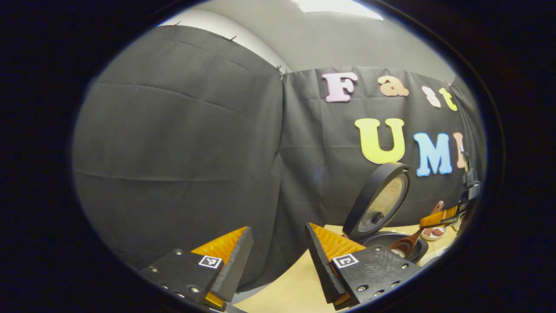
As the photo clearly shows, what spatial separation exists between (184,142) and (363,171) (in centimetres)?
95.6

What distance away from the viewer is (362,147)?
74.8 centimetres

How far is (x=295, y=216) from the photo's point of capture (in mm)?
868

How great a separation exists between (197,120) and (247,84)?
49.8cm

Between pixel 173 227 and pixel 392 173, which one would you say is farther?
pixel 173 227

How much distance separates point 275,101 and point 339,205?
0.987 meters

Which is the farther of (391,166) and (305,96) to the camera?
(305,96)

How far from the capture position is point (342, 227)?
752 millimetres

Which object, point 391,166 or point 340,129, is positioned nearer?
point 391,166

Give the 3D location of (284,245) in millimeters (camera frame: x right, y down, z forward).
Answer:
(53, 787, 901)

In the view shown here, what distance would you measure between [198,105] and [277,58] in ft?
10.572

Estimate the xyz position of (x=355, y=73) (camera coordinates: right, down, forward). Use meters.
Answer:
(0.689, -0.855, 0.859)

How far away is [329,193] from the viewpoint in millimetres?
797

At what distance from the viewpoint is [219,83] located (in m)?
0.634

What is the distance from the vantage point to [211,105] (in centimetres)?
60.0

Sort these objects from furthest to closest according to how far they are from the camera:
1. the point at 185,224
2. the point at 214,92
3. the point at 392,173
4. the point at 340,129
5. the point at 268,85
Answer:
the point at 268,85 > the point at 340,129 > the point at 214,92 > the point at 185,224 > the point at 392,173

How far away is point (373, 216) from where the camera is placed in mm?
293

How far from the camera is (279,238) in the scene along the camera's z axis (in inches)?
35.76

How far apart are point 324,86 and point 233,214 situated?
123.5 cm

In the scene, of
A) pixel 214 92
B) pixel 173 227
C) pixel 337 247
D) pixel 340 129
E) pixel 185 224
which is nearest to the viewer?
pixel 337 247

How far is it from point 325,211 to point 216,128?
0.838 meters

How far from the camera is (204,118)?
570mm

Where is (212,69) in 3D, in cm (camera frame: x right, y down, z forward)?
(-38.1, -59.1, 59.0)
